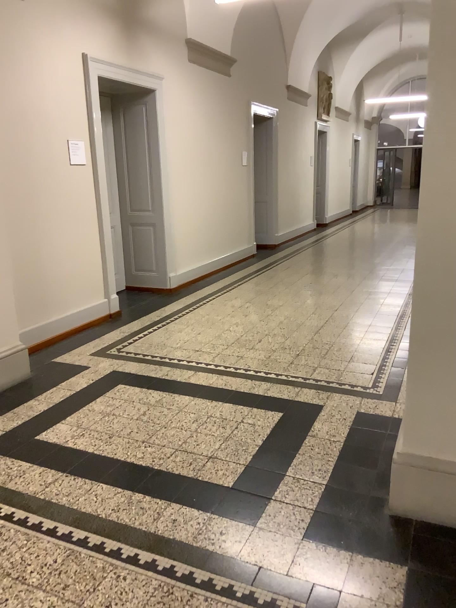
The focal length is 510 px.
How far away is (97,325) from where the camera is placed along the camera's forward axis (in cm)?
496

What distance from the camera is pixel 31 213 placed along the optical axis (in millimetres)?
4117

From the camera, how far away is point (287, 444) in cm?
271

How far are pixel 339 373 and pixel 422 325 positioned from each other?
5.72ft

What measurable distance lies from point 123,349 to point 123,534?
231 centimetres

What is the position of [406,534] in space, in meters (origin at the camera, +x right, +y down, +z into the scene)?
(0.71, 0.94, 2.01)

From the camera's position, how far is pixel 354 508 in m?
2.18

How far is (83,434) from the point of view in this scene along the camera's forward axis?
2840 mm

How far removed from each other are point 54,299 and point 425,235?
347 centimetres

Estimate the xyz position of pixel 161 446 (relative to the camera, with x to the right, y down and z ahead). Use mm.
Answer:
(-352, 801, 2715)

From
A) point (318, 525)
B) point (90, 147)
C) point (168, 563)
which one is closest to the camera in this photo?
point (168, 563)

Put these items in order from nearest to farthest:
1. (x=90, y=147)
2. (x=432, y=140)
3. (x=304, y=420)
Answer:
(x=432, y=140)
(x=304, y=420)
(x=90, y=147)

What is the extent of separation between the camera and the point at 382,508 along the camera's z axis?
7.11 feet

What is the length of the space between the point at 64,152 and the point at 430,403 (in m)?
3.74

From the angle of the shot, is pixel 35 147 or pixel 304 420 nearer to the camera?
pixel 304 420

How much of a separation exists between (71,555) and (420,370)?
1.53 m

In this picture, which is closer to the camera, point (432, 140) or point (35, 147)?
point (432, 140)

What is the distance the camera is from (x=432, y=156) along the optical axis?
69.1 inches

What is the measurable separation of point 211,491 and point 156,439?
0.58 metres

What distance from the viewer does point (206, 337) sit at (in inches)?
177

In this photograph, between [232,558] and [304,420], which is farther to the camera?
[304,420]

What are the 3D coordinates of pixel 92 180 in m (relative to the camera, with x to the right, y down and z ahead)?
(-1.29, -1.12, 4.87)

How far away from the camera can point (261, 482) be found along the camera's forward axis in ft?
7.83
